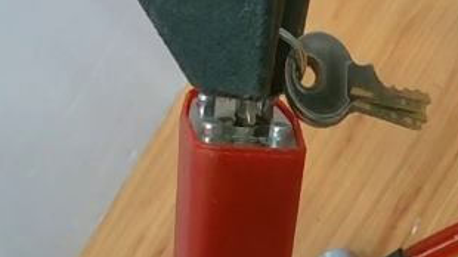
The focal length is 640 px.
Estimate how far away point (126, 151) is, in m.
0.632
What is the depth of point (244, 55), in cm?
9.4
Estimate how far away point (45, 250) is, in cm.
63.3
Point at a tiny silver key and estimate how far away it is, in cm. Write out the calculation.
Position in the image: (347, 90)
Edge pixels: (333, 125), (371, 65)
Apparent size = √((371 - 333)² + (125 - 65)²) = 71 px
Actual size ≈ 1.2 cm
Depth = focal length · actual size / apparent size = 640 · 1.2 / 71 = 10.8 cm
